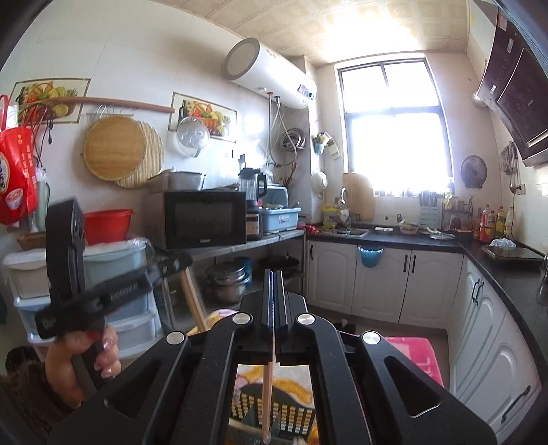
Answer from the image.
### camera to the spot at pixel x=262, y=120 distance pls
roughly 1.76 metres

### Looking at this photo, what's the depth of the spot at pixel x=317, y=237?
roughly 1.66 metres

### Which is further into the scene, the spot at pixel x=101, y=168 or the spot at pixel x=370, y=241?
the spot at pixel x=370, y=241

